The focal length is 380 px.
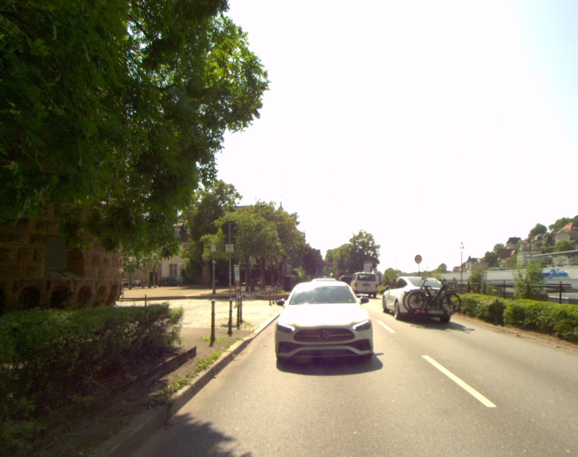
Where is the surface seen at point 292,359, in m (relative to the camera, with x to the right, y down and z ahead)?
(0.08, 2.27, 6.27)

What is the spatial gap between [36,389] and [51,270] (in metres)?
8.69

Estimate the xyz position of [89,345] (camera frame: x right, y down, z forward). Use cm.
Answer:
(-202, 120, 389)

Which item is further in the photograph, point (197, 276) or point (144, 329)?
point (197, 276)

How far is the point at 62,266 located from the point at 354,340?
897 centimetres

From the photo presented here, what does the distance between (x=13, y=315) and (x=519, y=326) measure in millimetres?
13998

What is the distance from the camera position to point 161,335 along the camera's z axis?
5956 mm

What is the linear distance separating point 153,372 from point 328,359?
274 centimetres

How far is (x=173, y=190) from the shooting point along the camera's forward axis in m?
5.19

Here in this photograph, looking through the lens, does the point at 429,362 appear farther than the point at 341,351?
Yes

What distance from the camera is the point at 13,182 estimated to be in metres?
2.59

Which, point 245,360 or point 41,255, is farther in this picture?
point 41,255

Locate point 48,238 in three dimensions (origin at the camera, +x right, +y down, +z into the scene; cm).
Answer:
(-627, 33, 1054)

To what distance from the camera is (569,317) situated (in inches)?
325

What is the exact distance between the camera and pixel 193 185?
19.7 feet

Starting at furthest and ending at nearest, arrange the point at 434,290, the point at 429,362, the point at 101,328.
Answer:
the point at 434,290
the point at 429,362
the point at 101,328

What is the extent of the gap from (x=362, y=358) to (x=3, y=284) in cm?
892

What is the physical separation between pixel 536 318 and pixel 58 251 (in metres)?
13.5

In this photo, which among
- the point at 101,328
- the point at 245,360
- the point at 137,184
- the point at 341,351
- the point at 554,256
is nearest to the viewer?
the point at 101,328

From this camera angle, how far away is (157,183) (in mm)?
4837

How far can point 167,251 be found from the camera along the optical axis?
29.3 feet

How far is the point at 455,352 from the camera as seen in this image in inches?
306

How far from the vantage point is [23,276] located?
9.97 meters
